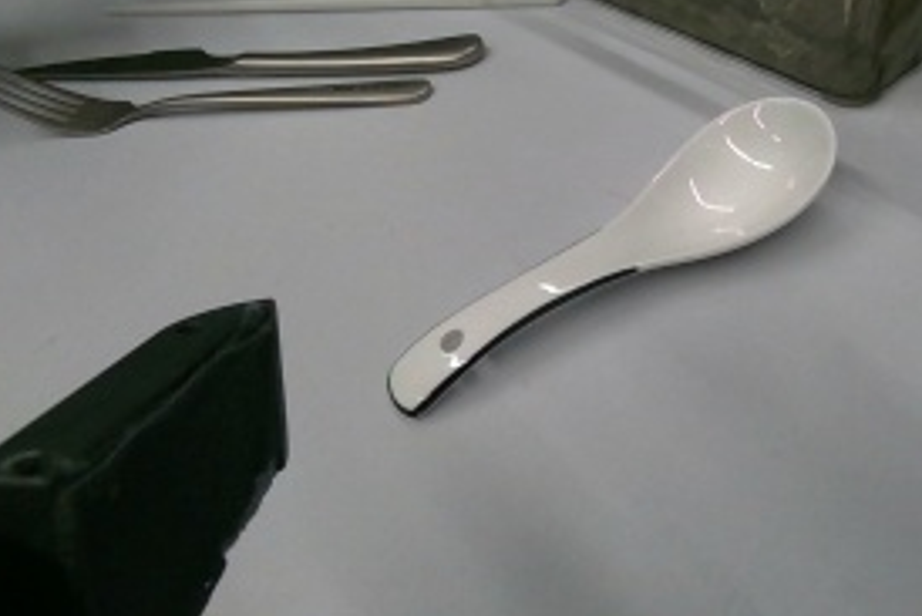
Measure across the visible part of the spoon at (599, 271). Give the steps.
Actual size ≈ 13.3 cm
Opposite edges: (398, 406), (826, 120)
Size in pixels = sqrt((826 - 398)^2 + (406 - 120)^2) = 515 px
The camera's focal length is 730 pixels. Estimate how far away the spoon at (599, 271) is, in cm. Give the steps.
Distance from the camera = focal length * actual size / size in pixels = 730 * 13.3 / 515 = 18.9 cm
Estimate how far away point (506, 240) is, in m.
0.22
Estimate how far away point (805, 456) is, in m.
0.15
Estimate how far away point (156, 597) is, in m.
0.06
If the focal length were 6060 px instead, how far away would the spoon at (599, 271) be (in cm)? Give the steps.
Distance from the camera = focal length * actual size / size in pixels = 6060 * 13.3 / 515 = 156.5 cm
